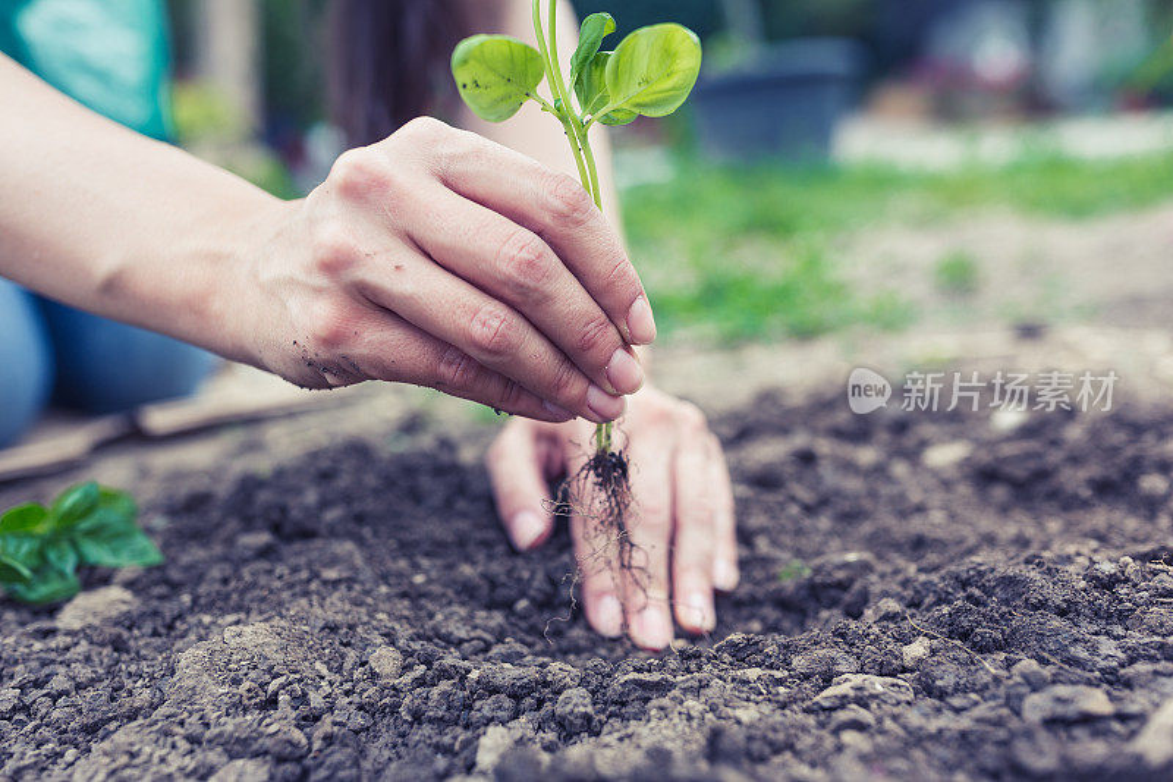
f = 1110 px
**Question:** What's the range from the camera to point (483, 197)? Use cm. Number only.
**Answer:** 53.5

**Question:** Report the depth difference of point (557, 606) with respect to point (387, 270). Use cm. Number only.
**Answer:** 14.6

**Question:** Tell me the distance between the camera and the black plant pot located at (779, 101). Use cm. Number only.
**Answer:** 259.9

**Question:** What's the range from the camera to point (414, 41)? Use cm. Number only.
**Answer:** 91.8

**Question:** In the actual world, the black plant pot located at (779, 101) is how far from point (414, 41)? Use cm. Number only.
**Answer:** 182.5

